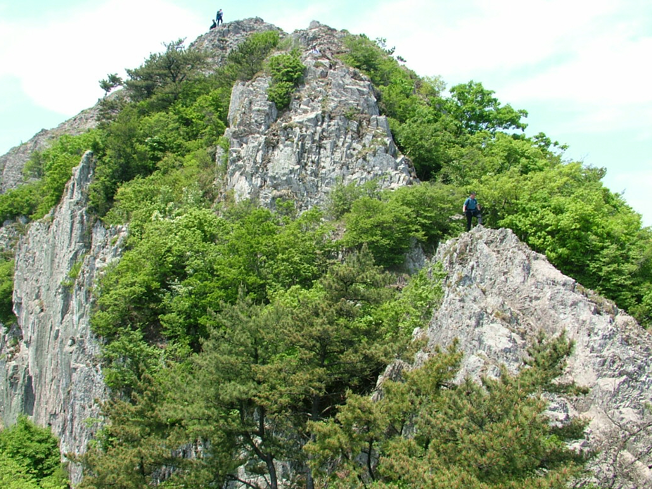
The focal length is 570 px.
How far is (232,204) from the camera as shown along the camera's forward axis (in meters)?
26.5

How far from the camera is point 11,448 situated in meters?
26.1

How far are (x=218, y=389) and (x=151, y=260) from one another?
10700 mm

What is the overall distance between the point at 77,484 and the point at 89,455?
892 millimetres

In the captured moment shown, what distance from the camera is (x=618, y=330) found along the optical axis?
15651 mm

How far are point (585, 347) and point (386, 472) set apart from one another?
7.46 meters

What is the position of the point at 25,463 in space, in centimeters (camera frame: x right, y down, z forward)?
(-1354, 989, 2509)

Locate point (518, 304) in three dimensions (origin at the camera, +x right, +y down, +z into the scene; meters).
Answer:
(5.74, 1.81, 17.23)

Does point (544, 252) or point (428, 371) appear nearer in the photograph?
point (428, 371)

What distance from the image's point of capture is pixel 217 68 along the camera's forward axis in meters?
43.0

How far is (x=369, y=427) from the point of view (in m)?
13.3

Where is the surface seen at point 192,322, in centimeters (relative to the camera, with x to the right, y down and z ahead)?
(-525, 307, 2221)

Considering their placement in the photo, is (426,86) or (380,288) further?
(426,86)

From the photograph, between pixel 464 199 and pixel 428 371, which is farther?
pixel 464 199

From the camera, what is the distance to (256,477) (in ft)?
54.9

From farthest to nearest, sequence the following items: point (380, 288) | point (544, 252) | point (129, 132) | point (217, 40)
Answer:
1. point (217, 40)
2. point (129, 132)
3. point (544, 252)
4. point (380, 288)

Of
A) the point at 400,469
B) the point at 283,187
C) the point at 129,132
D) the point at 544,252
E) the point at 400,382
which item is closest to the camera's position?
the point at 400,469

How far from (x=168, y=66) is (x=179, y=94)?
3005 millimetres

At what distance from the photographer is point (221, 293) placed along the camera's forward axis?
21832 millimetres

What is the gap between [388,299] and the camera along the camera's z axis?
54.7ft

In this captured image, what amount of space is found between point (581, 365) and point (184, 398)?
35.6ft

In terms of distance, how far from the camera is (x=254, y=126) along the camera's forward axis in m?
29.6

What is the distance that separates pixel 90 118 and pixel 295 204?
3687 cm
